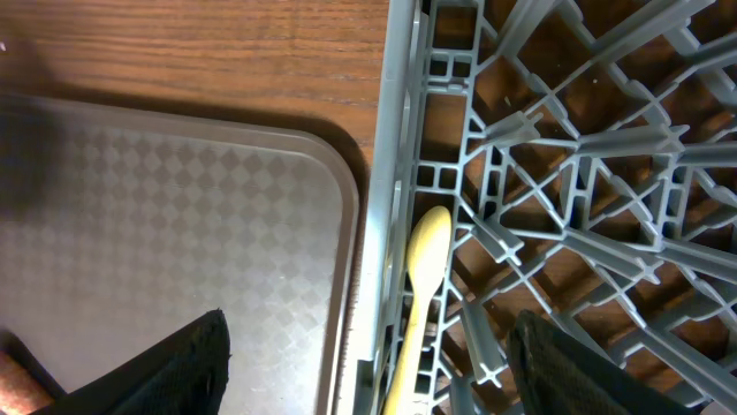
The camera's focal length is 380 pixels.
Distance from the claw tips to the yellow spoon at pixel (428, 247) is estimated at 126 mm.
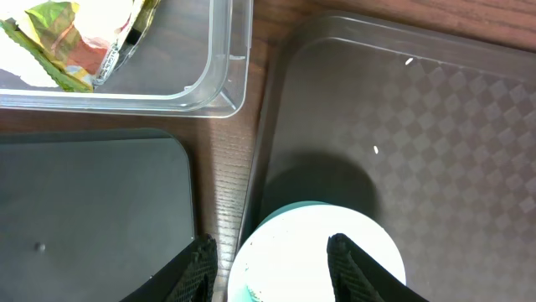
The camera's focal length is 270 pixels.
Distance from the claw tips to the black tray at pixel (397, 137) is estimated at 168 mm.
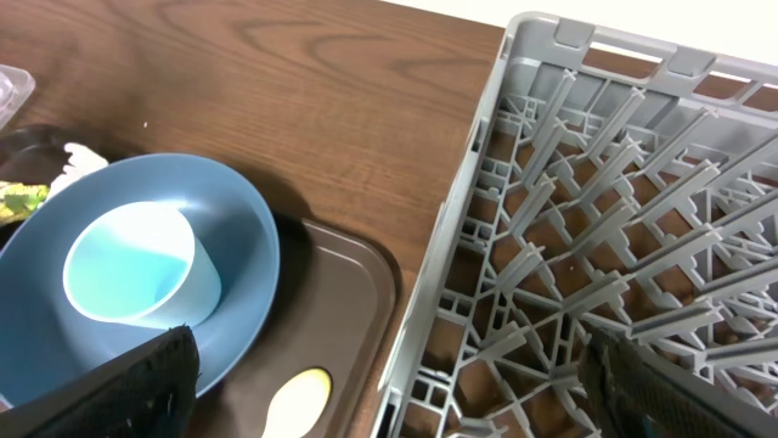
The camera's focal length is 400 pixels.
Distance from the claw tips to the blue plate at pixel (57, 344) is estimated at 312 mm.
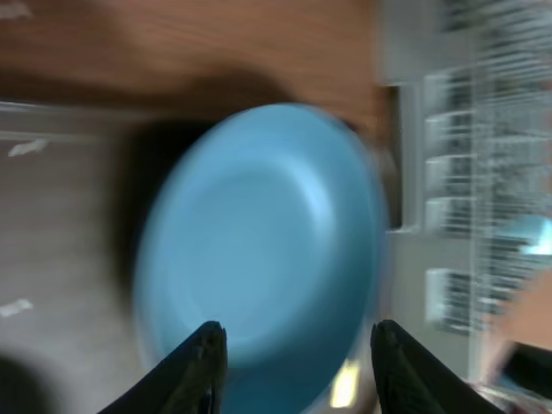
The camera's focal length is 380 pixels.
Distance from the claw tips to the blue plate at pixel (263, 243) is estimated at 182 mm.
